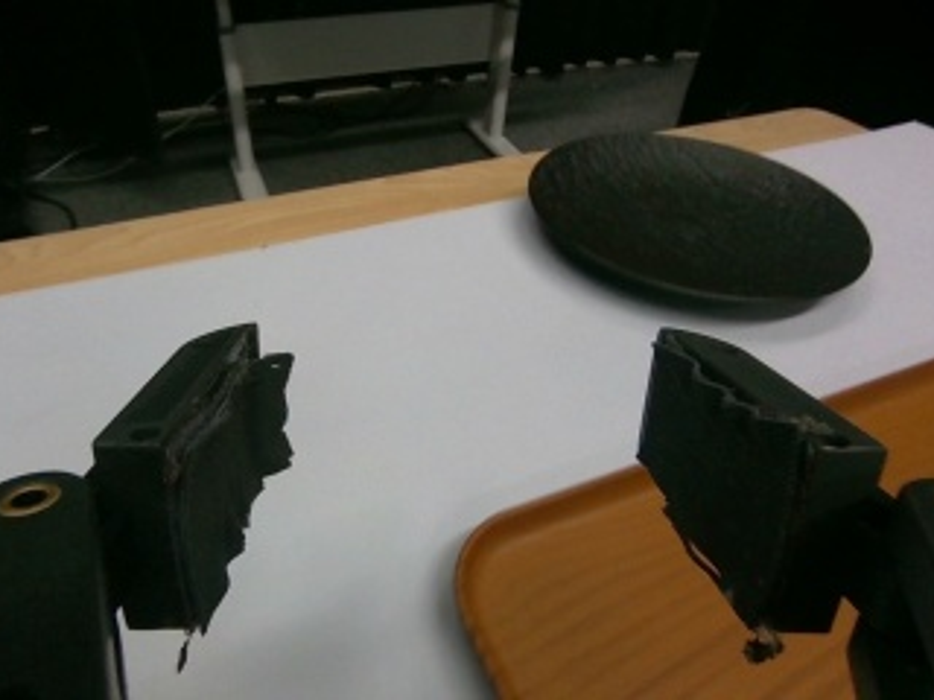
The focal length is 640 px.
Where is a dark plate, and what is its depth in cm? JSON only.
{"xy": [699, 217], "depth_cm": 42.1}
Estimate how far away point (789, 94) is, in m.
1.274
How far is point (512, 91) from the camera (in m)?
2.296
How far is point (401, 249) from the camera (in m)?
0.401
